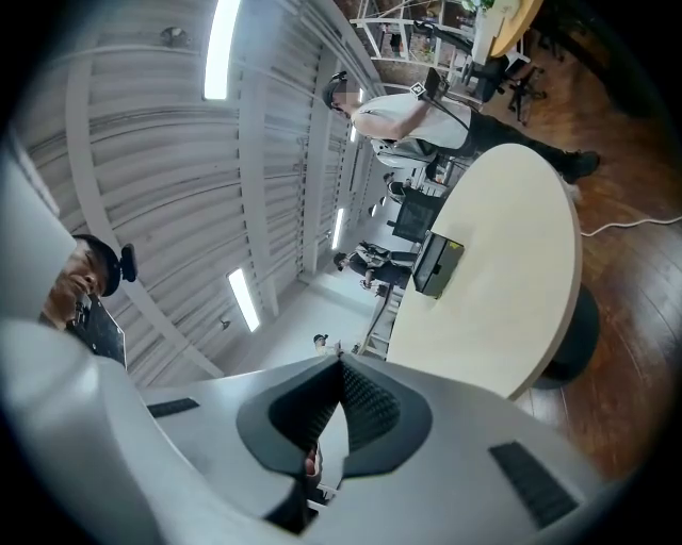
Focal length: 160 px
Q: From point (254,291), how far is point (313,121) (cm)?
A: 323.1 centimeters.
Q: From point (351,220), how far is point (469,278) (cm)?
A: 431.2 centimeters.
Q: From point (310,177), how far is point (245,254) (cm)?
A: 188.0 centimeters.
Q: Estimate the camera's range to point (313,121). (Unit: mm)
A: 2207 millimeters.
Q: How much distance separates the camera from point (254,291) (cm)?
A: 273.2 centimeters.
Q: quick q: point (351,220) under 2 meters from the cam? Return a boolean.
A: False
